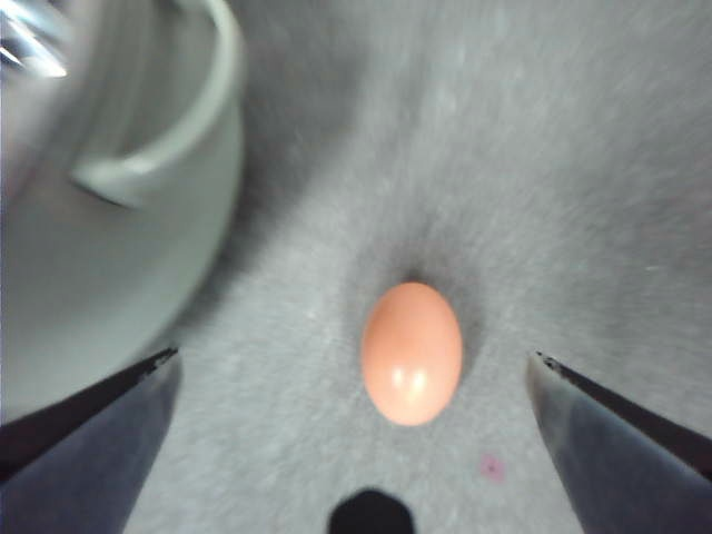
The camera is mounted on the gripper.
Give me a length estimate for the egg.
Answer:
Approximately 58 mm
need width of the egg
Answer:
Approximately 41 mm
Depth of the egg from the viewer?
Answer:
Approximately 199 mm
